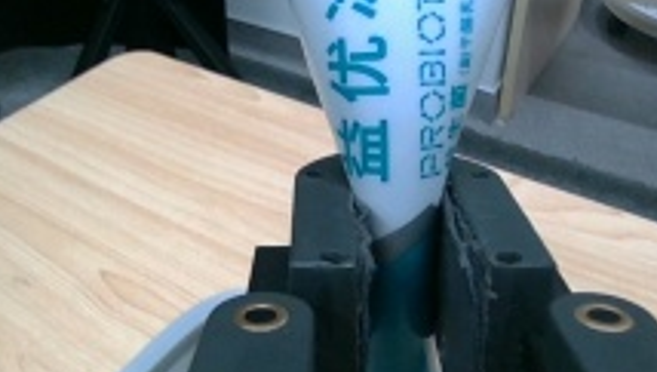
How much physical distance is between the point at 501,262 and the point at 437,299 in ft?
0.07

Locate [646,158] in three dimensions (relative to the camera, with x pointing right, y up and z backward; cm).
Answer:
(64.6, 5.6, -134.7)

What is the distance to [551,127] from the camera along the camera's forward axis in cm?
143.4

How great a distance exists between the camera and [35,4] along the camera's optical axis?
1509 millimetres

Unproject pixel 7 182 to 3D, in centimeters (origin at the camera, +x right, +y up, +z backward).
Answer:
(-18.9, 0.2, -39.3)

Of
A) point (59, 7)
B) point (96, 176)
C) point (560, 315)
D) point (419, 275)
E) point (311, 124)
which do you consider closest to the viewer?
point (560, 315)

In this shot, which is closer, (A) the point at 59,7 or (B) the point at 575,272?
(B) the point at 575,272

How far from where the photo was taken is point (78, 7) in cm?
160.5

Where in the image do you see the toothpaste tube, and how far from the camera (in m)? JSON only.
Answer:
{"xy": [382, 32], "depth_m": 0.078}

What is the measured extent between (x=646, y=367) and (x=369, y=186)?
0.129 ft

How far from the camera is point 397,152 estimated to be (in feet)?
0.28

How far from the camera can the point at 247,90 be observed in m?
0.47

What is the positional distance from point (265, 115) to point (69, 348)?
0.655ft

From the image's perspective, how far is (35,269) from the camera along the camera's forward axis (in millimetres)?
340

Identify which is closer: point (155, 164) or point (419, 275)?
point (419, 275)

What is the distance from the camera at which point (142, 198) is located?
382mm

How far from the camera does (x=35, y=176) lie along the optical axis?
1.305ft

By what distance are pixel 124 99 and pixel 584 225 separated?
12.14 inches
